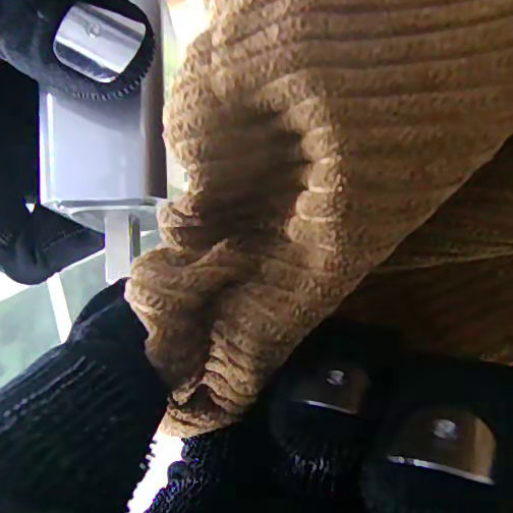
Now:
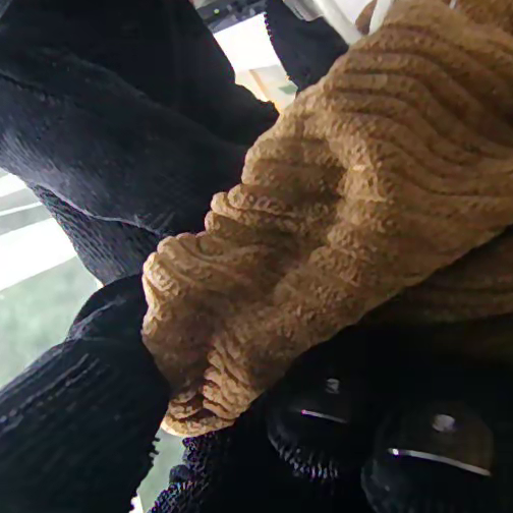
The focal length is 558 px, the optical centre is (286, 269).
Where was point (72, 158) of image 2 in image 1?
moved
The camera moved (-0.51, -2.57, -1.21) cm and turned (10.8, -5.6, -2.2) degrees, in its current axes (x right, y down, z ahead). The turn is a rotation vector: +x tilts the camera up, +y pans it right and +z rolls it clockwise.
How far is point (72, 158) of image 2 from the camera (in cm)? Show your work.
Match in image 1: it moved, so can't triangulate
Estimated depth ≈ 10.4 cm
